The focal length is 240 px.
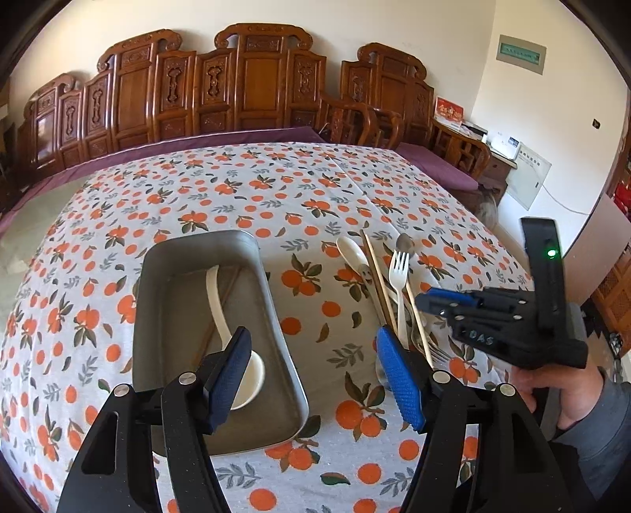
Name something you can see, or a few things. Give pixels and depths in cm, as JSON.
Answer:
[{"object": "ladle", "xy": [220, 316], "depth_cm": 22.8}, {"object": "metal tray", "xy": [253, 302], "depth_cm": 25.3}]

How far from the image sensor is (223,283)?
26.2 centimetres

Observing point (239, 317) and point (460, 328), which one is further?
point (239, 317)

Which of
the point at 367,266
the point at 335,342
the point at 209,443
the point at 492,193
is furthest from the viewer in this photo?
the point at 492,193

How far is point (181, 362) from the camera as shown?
193 mm

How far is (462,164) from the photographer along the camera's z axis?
1.195 metres

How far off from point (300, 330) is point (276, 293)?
53 millimetres

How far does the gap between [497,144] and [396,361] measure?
2068mm

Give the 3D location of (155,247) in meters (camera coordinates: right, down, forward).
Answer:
(-0.169, -0.022, 0.215)

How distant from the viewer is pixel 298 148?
0.621 metres

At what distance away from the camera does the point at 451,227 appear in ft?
1.456

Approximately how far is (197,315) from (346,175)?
43.9 cm

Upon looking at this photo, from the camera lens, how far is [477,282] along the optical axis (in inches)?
13.23

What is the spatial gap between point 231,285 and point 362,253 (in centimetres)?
17.1

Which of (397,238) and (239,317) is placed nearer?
(239,317)

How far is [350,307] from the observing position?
0.270m

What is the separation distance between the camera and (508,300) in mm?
179

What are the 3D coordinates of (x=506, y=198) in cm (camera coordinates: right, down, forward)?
(149.2, -54.4, 139.3)
